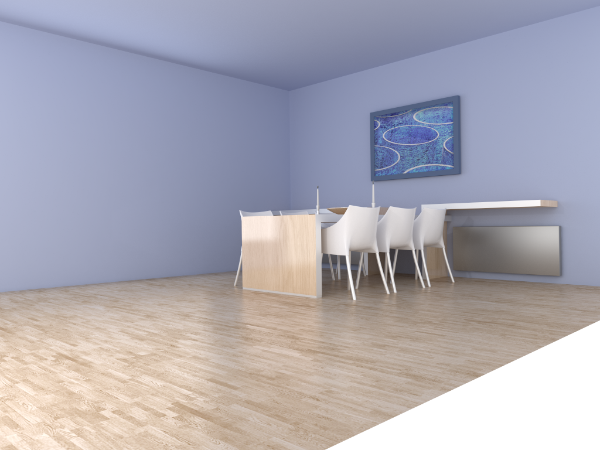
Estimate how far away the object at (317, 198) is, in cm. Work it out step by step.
Opposite edges: (318, 186), (317, 214)
Real span ~ 31.6 cm
Span in the image = sqrt((318 - 317)**2 + (214 - 186)**2) = 28 px
Focal length ~ 520 px
Depth = focal length * real span / span in the image = 520 * 31.6 / 28 = 586.9 cm
